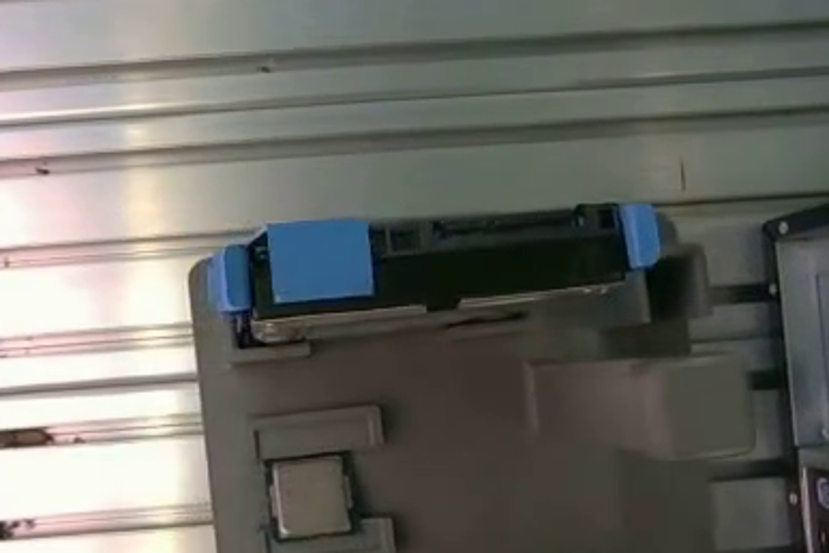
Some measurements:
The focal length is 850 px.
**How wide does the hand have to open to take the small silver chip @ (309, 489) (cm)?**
3.3 cm

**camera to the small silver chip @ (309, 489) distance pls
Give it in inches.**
14.1 in

